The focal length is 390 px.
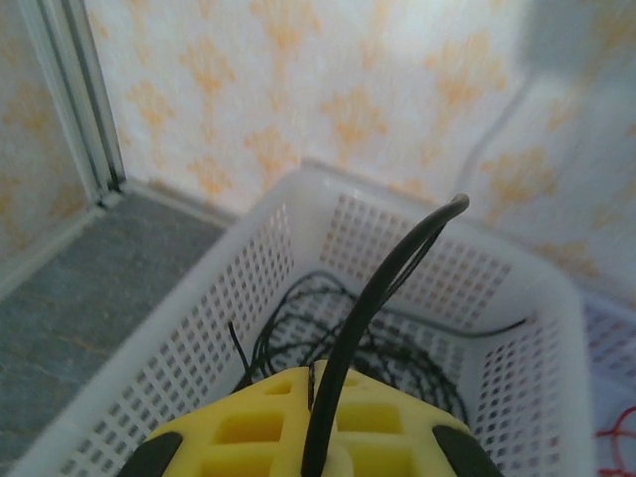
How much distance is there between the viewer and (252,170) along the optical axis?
0.41 m

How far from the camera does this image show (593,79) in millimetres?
249

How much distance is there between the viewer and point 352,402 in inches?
2.79

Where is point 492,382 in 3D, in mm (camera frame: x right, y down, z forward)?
(150, 119, 324)

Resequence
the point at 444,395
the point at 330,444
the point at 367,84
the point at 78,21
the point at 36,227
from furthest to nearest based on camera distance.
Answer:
1. the point at 36,227
2. the point at 78,21
3. the point at 444,395
4. the point at 367,84
5. the point at 330,444

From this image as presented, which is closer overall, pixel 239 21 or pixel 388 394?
pixel 388 394

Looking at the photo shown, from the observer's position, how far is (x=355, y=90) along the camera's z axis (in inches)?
12.43

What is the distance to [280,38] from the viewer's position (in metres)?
0.31

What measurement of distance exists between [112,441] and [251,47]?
302 millimetres

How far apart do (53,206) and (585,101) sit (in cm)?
52.7

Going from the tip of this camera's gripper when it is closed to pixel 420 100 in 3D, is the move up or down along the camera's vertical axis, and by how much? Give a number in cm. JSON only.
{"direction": "up", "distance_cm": 14.2}

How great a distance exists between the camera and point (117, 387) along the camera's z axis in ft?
0.70

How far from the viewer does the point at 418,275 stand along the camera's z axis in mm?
373

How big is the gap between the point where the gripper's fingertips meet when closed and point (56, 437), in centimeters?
17.0

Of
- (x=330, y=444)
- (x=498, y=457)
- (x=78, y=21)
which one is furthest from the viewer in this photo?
(x=78, y=21)

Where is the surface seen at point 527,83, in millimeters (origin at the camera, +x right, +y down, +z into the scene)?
(147, -107, 265)

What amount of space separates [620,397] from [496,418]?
161 millimetres

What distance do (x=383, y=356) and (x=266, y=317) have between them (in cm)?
11.0

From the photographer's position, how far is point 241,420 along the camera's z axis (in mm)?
72

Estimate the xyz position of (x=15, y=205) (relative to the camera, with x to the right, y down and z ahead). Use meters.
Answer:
(-0.315, -0.036, 0.409)

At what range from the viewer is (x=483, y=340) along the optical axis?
0.37 metres

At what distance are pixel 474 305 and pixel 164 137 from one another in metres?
0.37

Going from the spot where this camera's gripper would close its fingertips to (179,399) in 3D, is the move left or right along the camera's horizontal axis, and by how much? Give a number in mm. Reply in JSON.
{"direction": "left", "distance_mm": 92}

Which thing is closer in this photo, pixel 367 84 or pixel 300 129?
pixel 367 84

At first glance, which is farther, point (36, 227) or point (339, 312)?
point (36, 227)

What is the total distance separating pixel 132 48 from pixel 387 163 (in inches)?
10.57

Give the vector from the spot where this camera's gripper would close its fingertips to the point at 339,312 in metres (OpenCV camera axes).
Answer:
(0.024, 0.035, 0.280)
